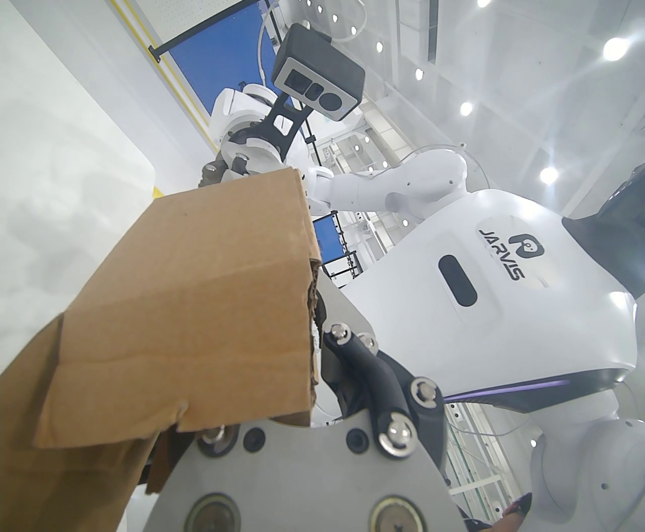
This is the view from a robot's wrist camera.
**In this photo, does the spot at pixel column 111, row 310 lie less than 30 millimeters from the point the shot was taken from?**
no

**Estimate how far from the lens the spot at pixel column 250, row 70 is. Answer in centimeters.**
229.3 centimeters from the camera.

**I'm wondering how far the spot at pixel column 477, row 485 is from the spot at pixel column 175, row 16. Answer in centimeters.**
Around 759.9 centimeters, point to point.

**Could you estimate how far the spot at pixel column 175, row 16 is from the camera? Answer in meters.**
It's roughly 1.876 meters from the lens.

